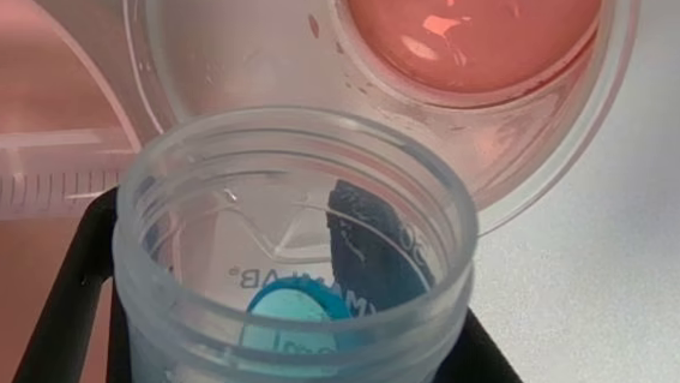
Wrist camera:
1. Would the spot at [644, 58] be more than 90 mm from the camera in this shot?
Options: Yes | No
Yes
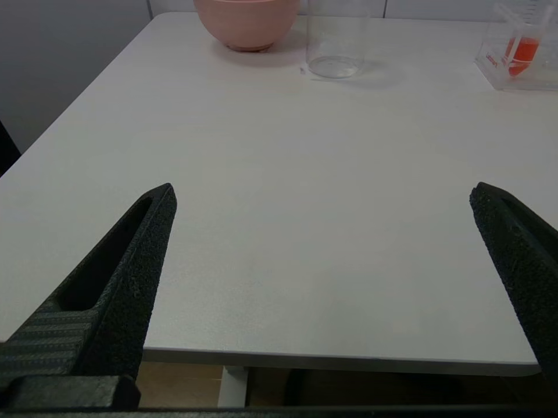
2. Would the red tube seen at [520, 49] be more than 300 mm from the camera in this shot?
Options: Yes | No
Yes
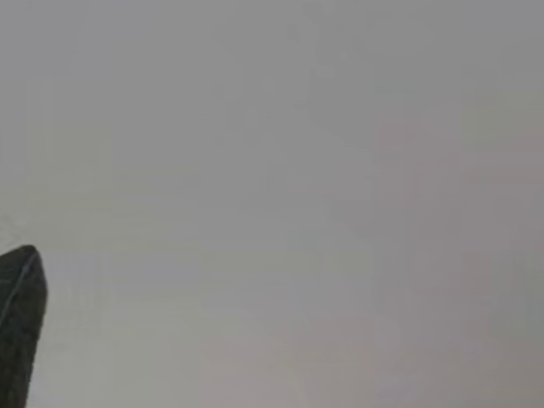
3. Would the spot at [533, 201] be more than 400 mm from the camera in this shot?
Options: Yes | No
No
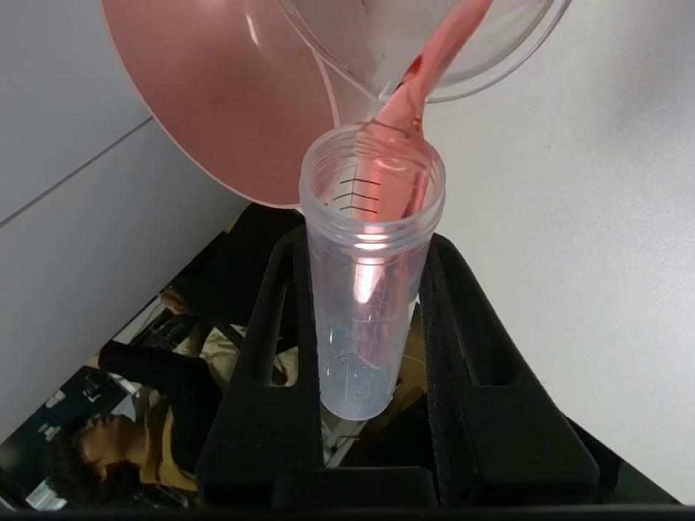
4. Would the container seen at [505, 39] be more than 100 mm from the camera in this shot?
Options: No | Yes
Yes
